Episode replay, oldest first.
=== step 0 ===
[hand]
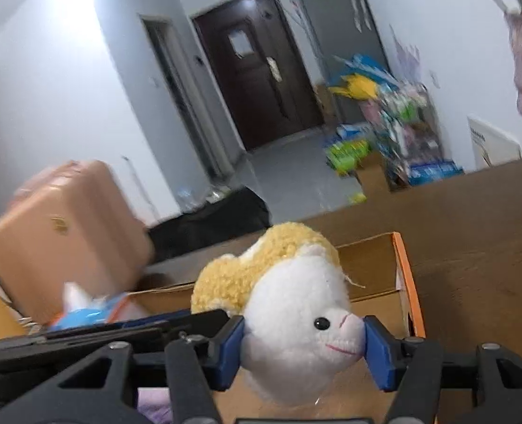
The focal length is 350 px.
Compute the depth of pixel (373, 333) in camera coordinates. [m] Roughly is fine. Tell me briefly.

0.11 meters from the camera.

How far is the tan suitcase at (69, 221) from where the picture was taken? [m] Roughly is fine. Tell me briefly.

About 0.48 meters.

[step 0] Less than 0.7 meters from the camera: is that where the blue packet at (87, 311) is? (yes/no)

Yes

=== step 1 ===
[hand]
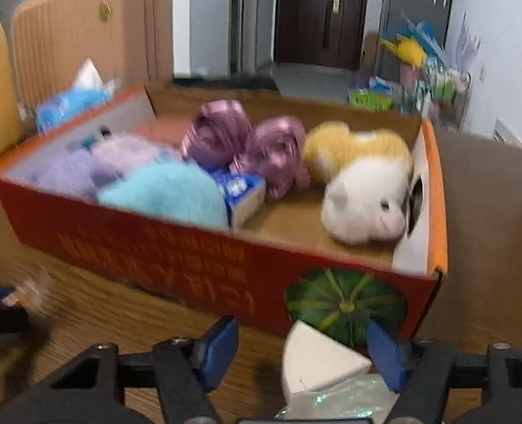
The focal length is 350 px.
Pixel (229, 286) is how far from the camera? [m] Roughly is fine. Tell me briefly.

It's 0.18 meters away.

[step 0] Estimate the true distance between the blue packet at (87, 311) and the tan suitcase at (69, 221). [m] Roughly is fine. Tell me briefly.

That's roughly 0.14 meters.

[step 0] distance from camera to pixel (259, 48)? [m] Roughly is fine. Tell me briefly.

Estimated at 4.35 meters.

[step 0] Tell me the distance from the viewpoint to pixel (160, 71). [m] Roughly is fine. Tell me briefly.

3.29 meters from the camera.

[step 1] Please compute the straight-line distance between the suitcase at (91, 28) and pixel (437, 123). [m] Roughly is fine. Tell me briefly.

1.89 meters or so.

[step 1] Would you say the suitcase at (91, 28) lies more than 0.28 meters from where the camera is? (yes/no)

Yes

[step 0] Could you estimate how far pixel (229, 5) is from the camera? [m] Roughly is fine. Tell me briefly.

Roughly 4.14 meters.

